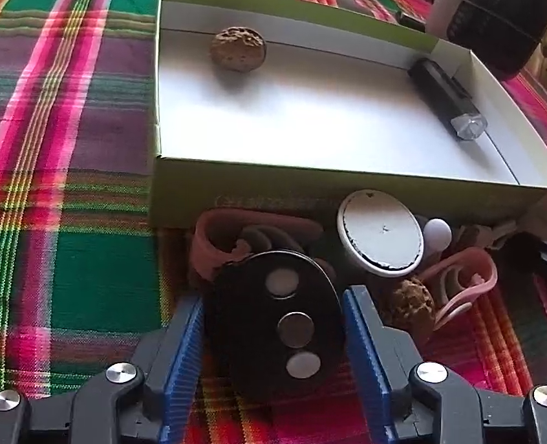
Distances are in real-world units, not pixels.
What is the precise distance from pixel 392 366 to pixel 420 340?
0.172 ft

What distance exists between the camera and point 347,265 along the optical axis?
0.422ft

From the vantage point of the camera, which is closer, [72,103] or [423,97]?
[72,103]

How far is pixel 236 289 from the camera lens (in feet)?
0.374

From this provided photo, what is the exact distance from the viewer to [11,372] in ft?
0.316

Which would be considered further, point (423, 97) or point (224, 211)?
point (423, 97)

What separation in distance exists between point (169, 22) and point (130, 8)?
0.038 m

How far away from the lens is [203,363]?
119 mm

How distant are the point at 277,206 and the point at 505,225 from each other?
135 millimetres

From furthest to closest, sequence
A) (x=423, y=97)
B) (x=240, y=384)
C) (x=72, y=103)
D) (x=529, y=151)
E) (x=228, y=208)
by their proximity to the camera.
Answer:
(x=423, y=97) → (x=529, y=151) → (x=72, y=103) → (x=228, y=208) → (x=240, y=384)

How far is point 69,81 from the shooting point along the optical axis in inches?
6.63

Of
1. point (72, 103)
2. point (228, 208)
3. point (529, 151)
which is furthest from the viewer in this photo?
point (529, 151)

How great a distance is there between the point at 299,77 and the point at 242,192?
124 millimetres

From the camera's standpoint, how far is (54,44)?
0.596 feet

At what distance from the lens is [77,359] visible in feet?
0.349

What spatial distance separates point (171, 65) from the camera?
0.194 meters

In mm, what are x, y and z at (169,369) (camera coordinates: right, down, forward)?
(-23, 33, 82)

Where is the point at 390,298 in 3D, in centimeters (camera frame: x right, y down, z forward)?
(3.7, 2.5, 12.3)

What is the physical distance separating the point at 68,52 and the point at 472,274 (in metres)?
0.229

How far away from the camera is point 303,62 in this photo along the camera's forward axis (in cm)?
23.4

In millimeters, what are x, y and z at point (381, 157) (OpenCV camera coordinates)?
(57, -34, 204)

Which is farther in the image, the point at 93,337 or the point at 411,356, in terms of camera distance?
the point at 93,337

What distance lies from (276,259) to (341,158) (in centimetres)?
9.1
